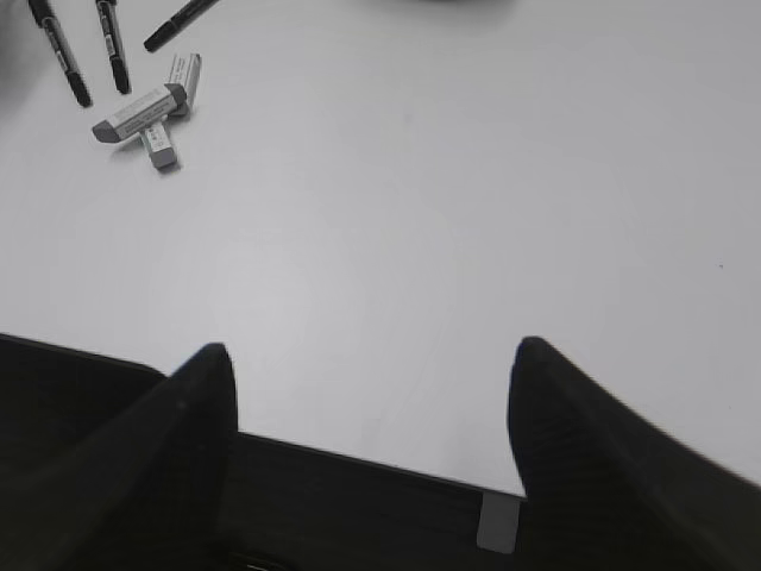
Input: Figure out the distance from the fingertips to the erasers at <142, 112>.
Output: 33.6 centimeters
